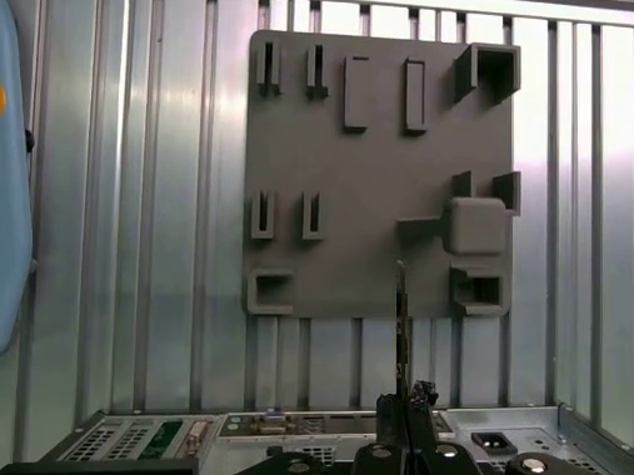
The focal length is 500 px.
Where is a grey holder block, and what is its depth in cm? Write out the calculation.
Location: (490, 66)
Opposite edges: (454, 74), (519, 74)
Size in the image = 519 - 454 = 65 px
True size: about 4.9 cm
Depth = focal length * true size / size in the image = 500 * 4.9 / 65 = 37.7 cm
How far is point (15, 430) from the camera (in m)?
0.342
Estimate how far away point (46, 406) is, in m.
0.349
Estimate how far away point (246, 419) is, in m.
0.342
